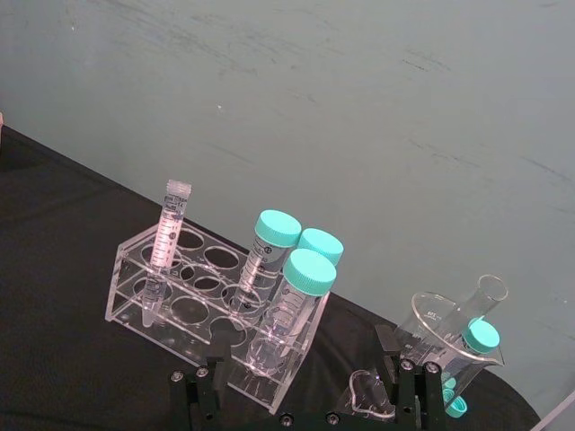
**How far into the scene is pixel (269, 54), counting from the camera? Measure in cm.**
69.3 centimeters

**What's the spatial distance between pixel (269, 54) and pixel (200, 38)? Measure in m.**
0.151 meters

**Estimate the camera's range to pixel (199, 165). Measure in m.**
0.818 meters

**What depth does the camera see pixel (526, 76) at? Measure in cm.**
58.2 centimeters

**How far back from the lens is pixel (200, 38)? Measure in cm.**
72.0 centimeters

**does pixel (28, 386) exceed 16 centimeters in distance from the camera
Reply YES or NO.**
YES

